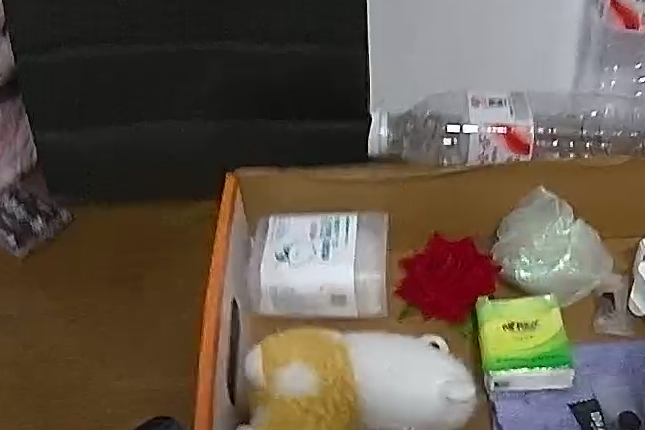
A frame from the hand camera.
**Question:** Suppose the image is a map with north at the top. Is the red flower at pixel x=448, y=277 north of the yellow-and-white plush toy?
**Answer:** yes

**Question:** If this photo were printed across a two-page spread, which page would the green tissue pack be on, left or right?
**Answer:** right

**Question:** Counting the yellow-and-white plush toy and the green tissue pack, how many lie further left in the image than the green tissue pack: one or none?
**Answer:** one

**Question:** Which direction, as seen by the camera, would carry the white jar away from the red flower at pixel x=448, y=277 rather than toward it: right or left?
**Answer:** left

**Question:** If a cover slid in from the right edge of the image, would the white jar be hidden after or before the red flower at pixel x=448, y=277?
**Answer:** after

